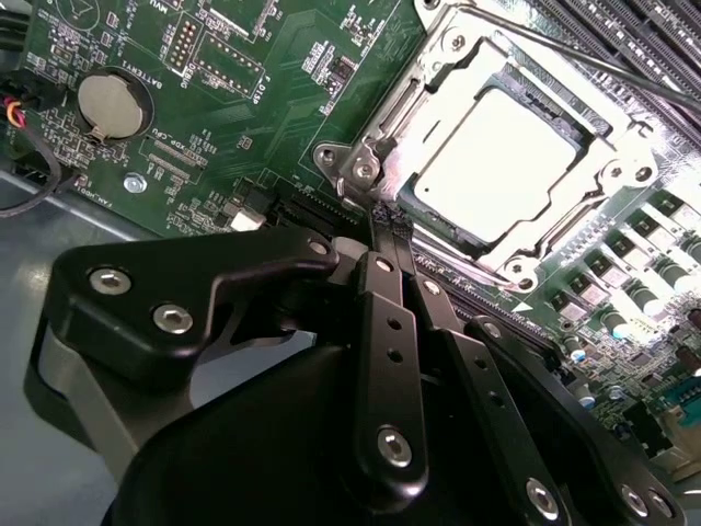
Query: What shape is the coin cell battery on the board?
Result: Round and flat
Query: Tell me the distance from the viewpoint to the cpu at pixel (504, 159).
Result: 0.140 meters.
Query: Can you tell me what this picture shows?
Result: A black robotic gripper reaches over a green computer motherboard, with its fingertips near a metal-framed processor socket.
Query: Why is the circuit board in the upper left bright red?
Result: The circuit board is actually green, not red.
